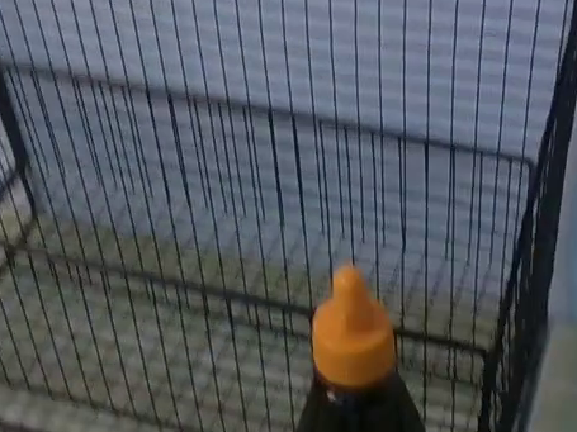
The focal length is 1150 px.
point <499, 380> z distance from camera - 60.5 centimeters.
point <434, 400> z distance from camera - 68.0 centimeters.
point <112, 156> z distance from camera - 74.9 centimeters.
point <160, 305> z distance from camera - 76.4 centimeters.
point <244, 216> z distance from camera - 74.3 centimeters.
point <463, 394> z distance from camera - 68.2 centimeters.
